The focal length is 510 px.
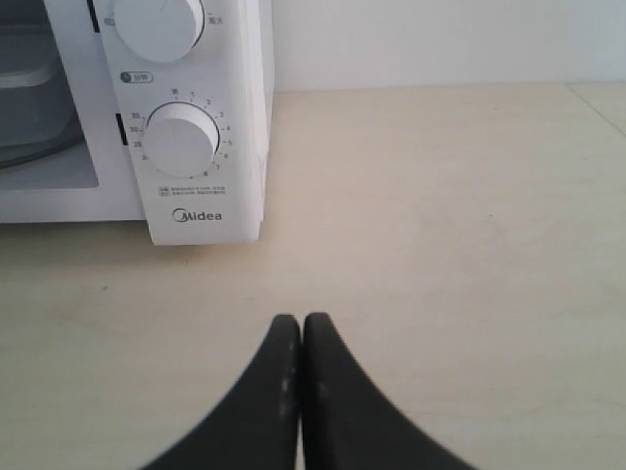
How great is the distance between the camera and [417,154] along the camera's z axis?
0.53 meters

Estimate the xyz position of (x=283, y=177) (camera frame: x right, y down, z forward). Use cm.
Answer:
(-2.9, -5.7, 49.8)

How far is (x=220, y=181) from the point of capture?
0.35 meters

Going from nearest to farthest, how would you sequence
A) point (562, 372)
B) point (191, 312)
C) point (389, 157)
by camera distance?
point (562, 372) < point (191, 312) < point (389, 157)

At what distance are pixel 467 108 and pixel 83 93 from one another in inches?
17.31

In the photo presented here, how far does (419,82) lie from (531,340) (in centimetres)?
41.9

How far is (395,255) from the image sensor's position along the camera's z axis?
15.88 inches

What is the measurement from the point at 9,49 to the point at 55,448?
0.34 meters

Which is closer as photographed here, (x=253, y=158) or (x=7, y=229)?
(x=253, y=158)

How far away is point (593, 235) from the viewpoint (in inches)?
16.55

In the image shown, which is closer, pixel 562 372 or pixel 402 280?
pixel 562 372

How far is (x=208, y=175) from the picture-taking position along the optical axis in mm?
344

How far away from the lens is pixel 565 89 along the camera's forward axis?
2.138 ft

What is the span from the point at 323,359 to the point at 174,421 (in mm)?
231

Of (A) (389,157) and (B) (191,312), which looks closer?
(B) (191,312)

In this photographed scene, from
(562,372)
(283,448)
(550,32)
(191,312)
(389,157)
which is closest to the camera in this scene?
(283,448)

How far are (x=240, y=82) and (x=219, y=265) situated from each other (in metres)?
0.15

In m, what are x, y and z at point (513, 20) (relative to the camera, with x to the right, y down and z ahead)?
(0.241, -0.258, 0.611)

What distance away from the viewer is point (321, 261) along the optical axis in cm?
39.9

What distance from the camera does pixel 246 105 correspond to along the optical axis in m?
0.32

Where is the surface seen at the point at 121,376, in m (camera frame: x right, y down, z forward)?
(-0.118, 0.087, 0.318)

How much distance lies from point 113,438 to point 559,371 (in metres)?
0.26

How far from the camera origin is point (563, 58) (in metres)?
0.65
